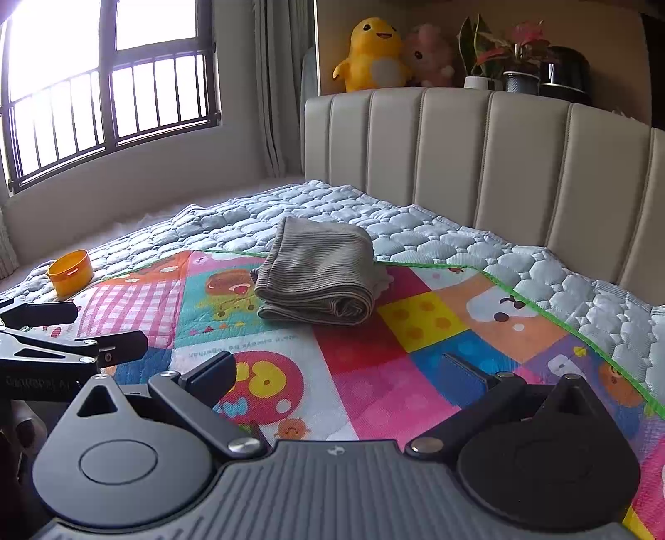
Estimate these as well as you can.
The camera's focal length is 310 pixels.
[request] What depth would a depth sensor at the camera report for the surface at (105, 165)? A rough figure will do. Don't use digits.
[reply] One hundred twenty-six centimetres
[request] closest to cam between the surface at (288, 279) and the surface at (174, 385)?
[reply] The surface at (174, 385)
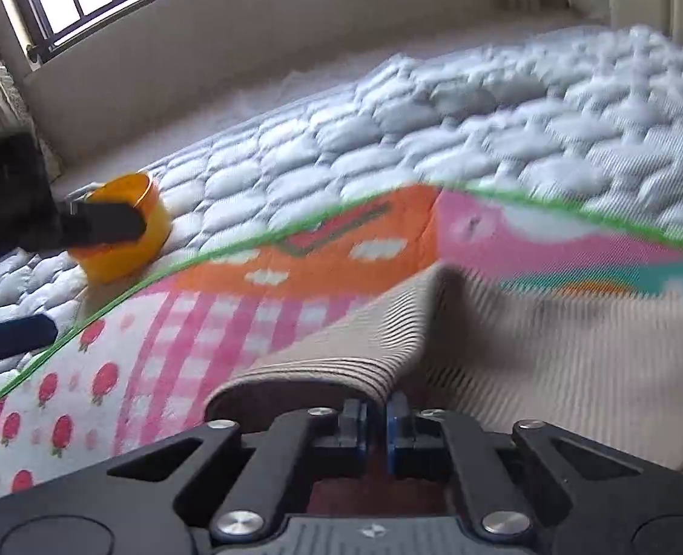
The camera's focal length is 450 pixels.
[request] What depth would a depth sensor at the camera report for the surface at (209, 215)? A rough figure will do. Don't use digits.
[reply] Forty-seven centimetres
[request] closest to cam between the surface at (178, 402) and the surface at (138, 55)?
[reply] The surface at (178, 402)
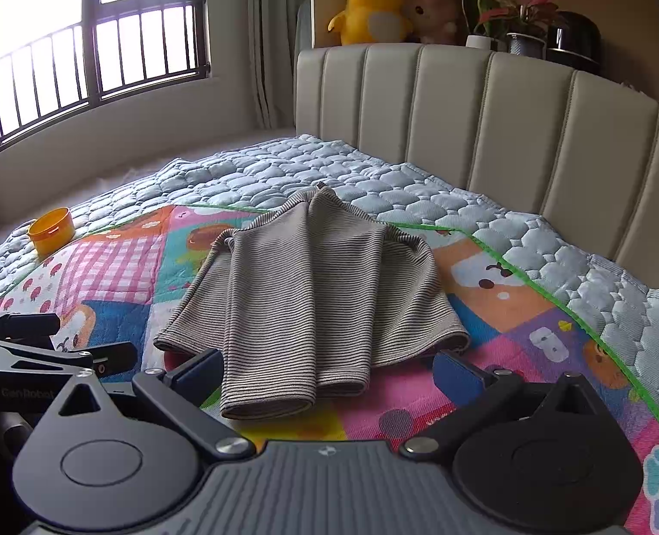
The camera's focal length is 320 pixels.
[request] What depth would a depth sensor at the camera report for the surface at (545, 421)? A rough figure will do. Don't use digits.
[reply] Five centimetres
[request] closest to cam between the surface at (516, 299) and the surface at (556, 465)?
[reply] The surface at (556, 465)
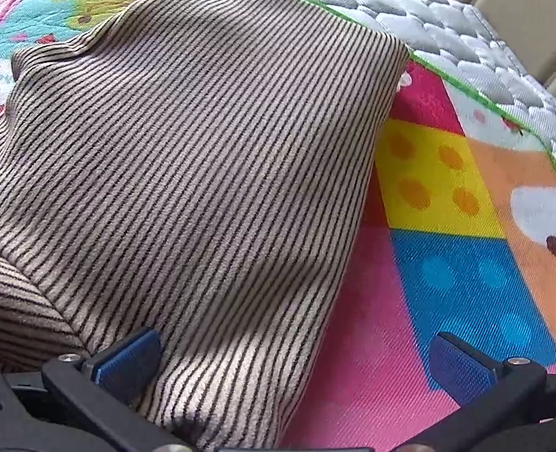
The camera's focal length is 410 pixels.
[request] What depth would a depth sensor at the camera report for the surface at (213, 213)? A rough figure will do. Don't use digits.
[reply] Seventeen centimetres
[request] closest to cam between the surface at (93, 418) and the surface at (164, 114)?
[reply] The surface at (93, 418)
